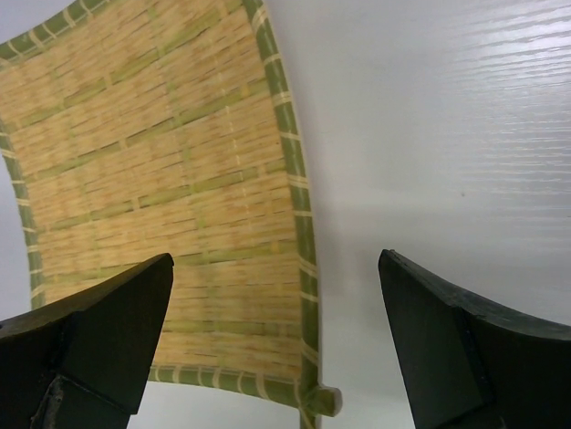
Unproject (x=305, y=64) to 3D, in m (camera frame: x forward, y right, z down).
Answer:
(0.180, 0.010, -0.075)

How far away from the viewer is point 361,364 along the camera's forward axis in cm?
18.9

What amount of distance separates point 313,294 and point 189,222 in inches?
2.96

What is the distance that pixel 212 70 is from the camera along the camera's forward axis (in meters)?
0.158

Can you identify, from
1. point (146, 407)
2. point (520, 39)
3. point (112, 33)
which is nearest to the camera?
point (520, 39)

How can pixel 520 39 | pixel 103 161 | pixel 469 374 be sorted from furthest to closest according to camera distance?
pixel 103 161, pixel 520 39, pixel 469 374

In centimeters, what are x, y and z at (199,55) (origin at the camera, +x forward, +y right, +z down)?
(16.0, -3.8, -7.1)

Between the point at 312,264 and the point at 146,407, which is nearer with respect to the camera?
the point at 312,264

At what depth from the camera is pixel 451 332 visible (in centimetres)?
8.5

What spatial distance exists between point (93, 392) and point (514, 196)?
6.42 inches

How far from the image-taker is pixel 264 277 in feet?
0.519

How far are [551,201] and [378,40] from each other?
100 mm

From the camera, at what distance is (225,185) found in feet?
0.544

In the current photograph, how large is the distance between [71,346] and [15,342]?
17 mm

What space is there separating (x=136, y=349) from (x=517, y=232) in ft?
0.501

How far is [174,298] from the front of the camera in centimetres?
18.6

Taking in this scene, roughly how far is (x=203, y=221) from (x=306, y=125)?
7.1 cm

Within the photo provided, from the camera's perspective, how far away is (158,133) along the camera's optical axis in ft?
0.595

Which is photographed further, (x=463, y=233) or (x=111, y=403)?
(x=463, y=233)

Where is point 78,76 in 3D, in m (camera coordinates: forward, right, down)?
(0.200, -0.115, -0.077)

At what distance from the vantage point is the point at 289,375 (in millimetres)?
141

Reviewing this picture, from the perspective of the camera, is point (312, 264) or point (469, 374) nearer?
point (469, 374)

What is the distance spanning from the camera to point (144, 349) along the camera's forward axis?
0.121 metres
